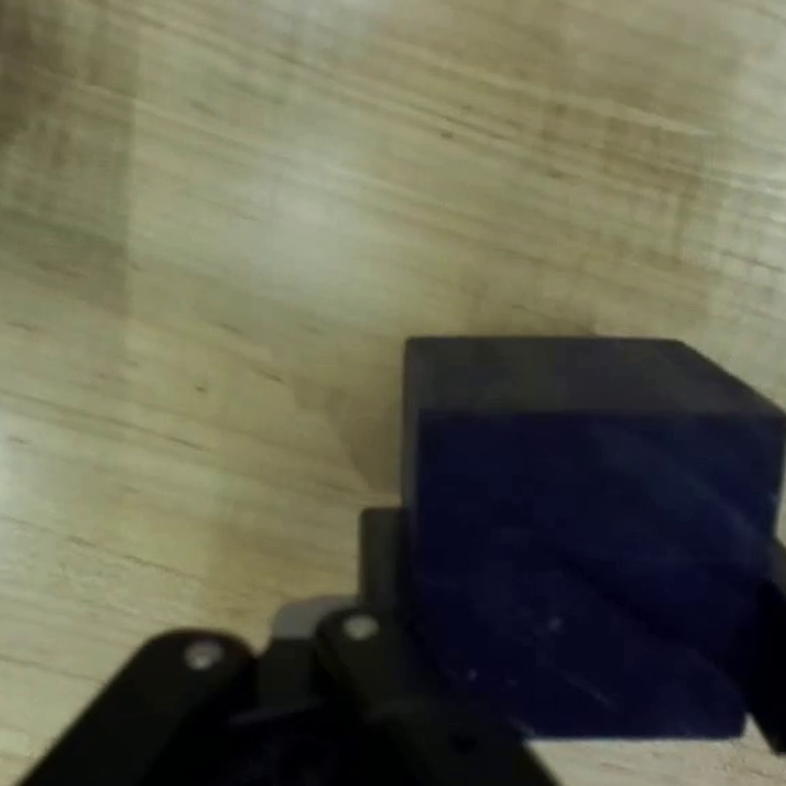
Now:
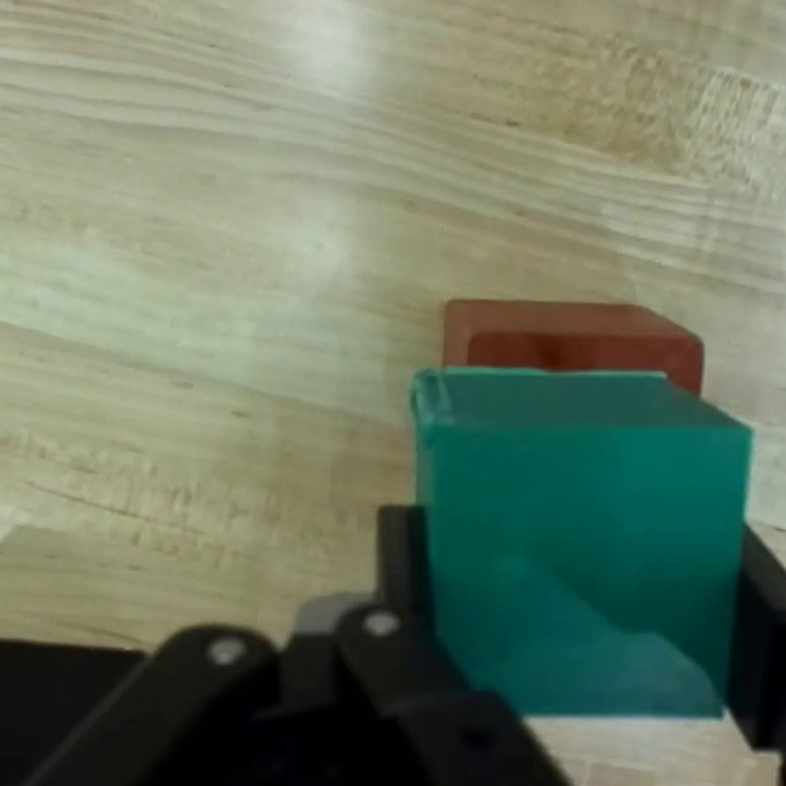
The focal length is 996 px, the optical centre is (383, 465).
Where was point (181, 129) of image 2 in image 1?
out of view
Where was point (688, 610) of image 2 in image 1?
moved
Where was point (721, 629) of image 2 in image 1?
on the gripper
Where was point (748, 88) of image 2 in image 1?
out of view
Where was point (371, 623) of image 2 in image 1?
on the gripper
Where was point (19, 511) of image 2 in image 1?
out of view
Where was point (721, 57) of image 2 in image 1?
out of view
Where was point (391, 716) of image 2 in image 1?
on the gripper
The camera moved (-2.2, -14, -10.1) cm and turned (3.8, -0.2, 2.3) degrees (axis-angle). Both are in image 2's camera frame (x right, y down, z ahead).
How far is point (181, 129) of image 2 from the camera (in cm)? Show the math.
Same point in image 1: out of view, so can't triangulate
Depth by eye ~ 24.0 cm
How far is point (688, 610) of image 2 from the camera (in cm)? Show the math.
Same point in image 1: it moved, so can't triangulate
Depth by eye ~ 14.4 cm
